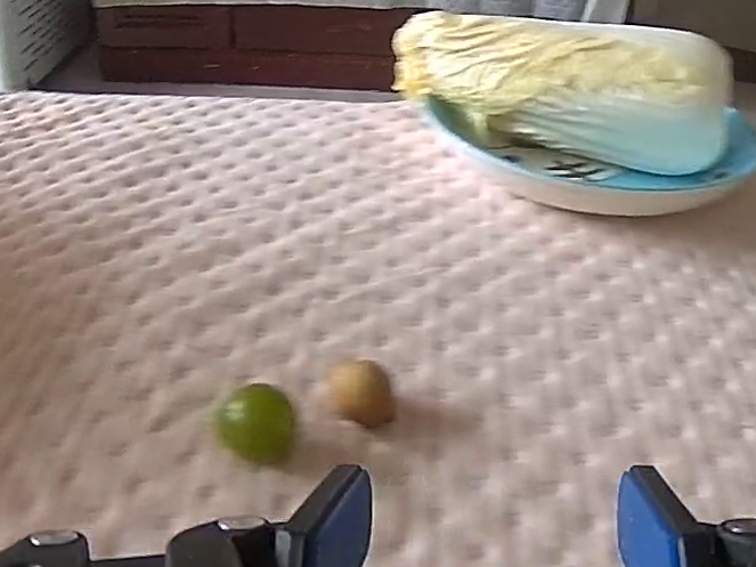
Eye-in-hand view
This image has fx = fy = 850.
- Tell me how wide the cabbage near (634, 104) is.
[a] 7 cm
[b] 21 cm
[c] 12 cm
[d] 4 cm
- [a]
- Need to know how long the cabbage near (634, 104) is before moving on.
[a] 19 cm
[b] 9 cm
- [a]
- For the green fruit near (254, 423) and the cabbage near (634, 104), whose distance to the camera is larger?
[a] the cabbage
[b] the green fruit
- [a]
